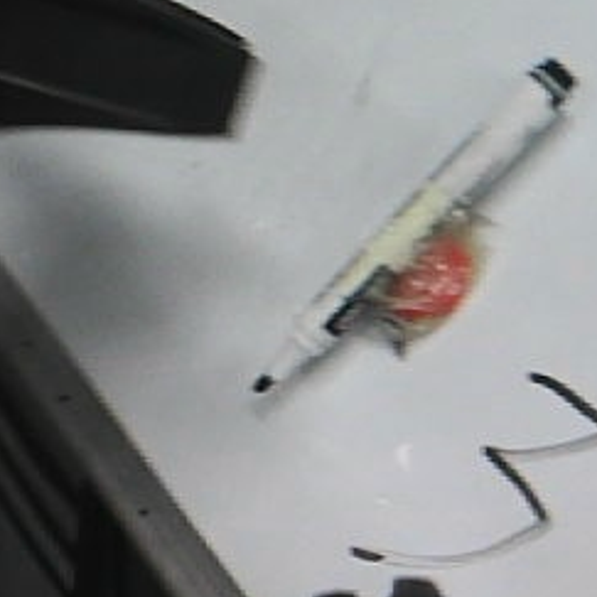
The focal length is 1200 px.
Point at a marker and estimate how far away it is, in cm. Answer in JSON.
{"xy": [529, 114], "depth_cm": 37.3}
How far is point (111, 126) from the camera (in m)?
0.281
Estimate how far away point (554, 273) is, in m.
0.371
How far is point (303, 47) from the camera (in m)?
0.445
